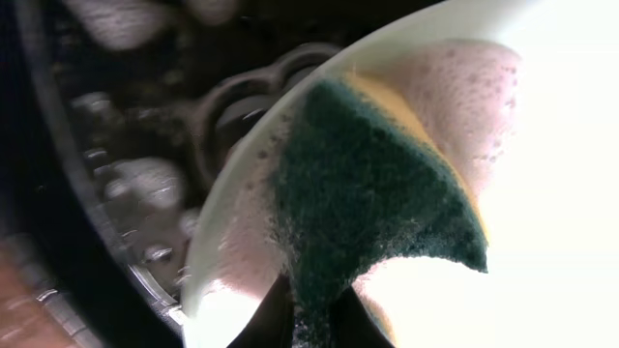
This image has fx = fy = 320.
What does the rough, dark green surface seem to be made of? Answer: Coarse scouring fibre
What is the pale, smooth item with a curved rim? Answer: It is a white plate.
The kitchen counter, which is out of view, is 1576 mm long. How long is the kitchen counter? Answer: The kitchen counter is 1576 mm long.
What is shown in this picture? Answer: A dark green scrubbing sponge with a yellow-orange layer is pressed against a white plate that has pinkish smears, with a wet, dark surface behind it.
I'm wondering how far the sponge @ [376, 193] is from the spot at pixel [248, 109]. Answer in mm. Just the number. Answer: 39
